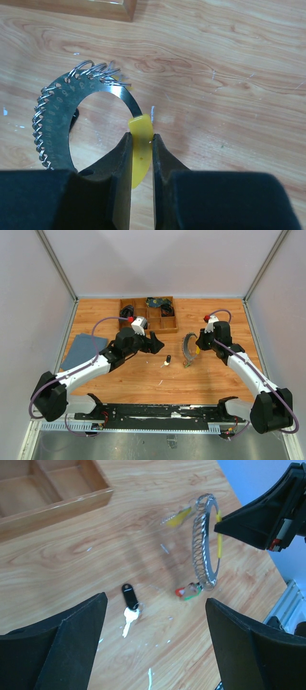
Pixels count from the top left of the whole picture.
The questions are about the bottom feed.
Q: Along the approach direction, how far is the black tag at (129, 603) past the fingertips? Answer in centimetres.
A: 9.0
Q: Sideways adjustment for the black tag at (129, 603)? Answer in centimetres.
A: 4.8 left
